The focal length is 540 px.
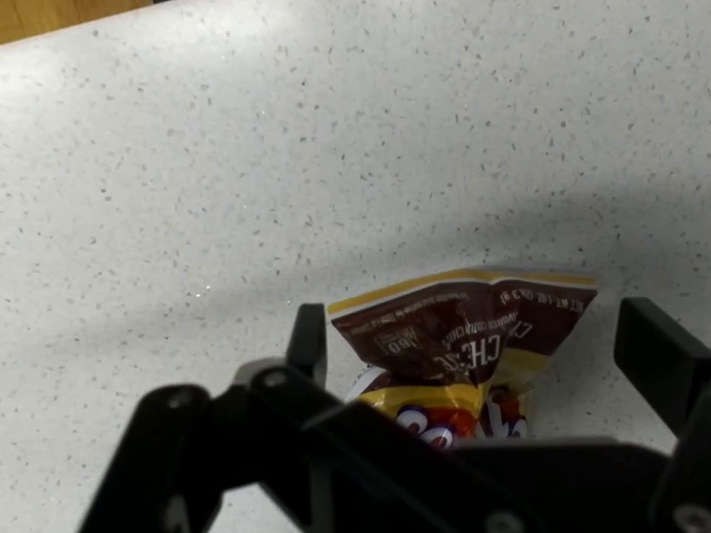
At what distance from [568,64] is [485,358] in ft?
0.456

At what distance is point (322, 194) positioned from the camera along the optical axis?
263mm

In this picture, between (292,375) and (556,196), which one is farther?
(556,196)

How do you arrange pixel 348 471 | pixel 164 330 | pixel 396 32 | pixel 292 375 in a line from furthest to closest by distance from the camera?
pixel 164 330 > pixel 396 32 > pixel 292 375 > pixel 348 471

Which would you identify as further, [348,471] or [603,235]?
[603,235]

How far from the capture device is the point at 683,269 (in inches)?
10.34

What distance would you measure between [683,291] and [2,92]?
34.4cm

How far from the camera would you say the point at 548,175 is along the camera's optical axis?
0.836ft

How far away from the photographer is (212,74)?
0.251m

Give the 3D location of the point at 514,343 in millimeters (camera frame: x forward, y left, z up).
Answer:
(233, -69, -34)

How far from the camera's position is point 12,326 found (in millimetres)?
289

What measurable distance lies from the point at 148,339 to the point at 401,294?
14.6 cm

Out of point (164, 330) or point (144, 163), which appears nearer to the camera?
point (144, 163)

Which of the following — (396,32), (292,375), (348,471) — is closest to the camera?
(348,471)

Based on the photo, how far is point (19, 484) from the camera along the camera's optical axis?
0.314m

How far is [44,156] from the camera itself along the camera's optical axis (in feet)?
0.871

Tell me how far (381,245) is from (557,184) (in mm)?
89

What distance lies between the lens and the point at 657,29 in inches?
9.29

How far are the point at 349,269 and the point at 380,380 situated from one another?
0.058 meters

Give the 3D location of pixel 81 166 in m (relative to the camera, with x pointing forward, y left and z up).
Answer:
(0.266, 0.133, 0.049)

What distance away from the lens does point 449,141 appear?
0.253 meters

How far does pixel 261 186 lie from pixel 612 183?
168 millimetres

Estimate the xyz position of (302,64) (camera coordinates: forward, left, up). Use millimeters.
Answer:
(248, 24, 93)
